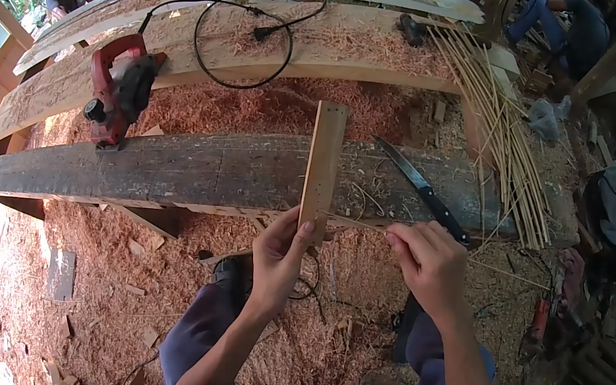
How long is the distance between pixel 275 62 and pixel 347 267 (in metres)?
0.648

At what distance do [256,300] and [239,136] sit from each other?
26.5 cm

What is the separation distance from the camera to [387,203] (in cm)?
39.6

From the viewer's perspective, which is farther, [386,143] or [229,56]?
[229,56]

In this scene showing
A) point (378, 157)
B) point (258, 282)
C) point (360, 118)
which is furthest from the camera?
point (360, 118)

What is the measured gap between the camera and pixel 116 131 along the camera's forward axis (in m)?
0.424

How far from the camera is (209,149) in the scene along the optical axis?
17.12 inches

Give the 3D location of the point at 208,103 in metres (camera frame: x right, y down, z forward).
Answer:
(-0.339, -0.316, 0.887)

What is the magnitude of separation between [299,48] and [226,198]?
0.355 metres

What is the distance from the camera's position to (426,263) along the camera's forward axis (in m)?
0.277

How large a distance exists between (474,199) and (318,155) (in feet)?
0.915

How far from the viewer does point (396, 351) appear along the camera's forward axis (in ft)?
2.556

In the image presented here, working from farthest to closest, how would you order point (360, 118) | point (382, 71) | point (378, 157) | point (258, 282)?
point (360, 118), point (382, 71), point (378, 157), point (258, 282)

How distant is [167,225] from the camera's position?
0.830m

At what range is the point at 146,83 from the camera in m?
0.462

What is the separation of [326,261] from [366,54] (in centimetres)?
62.9

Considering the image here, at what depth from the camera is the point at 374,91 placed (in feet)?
3.257

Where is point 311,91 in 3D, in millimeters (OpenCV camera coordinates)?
(16, -386, 1005)

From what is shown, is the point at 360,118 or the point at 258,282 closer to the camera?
the point at 258,282

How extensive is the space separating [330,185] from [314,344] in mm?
668

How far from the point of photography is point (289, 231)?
34.8 cm

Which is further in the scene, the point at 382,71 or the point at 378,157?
the point at 382,71

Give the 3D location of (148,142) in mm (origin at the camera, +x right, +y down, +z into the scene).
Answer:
(-293, -100, 447)
